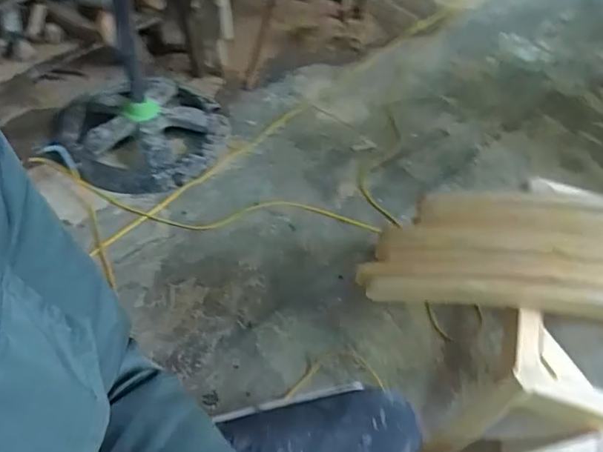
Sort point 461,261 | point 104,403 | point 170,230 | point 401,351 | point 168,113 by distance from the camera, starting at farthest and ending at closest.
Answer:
1. point 168,113
2. point 170,230
3. point 401,351
4. point 461,261
5. point 104,403

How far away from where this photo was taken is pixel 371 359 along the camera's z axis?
112.2cm

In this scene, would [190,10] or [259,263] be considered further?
[190,10]

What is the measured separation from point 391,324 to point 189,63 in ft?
3.57

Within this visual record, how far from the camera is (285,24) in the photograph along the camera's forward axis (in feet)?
5.82

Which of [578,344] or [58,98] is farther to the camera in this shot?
[58,98]

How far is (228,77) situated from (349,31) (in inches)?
19.34

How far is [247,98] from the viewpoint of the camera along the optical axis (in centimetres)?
164.2

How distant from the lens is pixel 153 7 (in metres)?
1.48

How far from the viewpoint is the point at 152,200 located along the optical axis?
4.459 ft

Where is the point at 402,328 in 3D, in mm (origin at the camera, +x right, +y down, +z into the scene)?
(239, 243, 1199)

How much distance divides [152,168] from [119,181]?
104 mm

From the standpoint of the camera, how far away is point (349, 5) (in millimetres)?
1983

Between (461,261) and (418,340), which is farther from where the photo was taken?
(418,340)

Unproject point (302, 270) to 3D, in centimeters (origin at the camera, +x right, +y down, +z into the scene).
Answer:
(0.2, 11.2, 128.2)

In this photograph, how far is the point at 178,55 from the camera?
167.1 centimetres

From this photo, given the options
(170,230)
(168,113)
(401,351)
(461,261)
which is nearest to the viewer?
(461,261)

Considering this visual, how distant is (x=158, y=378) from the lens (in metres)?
0.39

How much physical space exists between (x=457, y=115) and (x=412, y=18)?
1.537ft

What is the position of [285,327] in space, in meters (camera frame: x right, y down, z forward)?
(-0.038, 0.236, 1.174)

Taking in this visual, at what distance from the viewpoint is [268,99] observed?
1638mm

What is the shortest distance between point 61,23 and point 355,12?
109.3 cm

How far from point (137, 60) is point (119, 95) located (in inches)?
6.35
